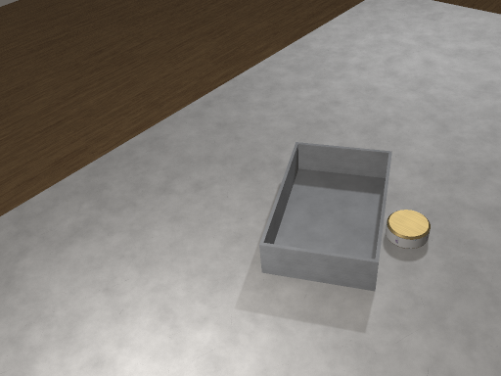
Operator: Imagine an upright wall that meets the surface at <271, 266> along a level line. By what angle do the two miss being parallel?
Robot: 0 degrees
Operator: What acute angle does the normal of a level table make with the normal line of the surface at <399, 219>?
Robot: 0 degrees
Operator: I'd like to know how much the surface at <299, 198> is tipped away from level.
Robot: 0 degrees
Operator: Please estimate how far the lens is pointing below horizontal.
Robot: 40 degrees
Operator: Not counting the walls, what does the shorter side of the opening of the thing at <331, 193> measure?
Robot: 0.204 m
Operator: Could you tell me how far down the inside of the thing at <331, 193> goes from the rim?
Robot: 0.073 m
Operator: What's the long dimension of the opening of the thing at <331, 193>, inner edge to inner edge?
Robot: 0.319 m
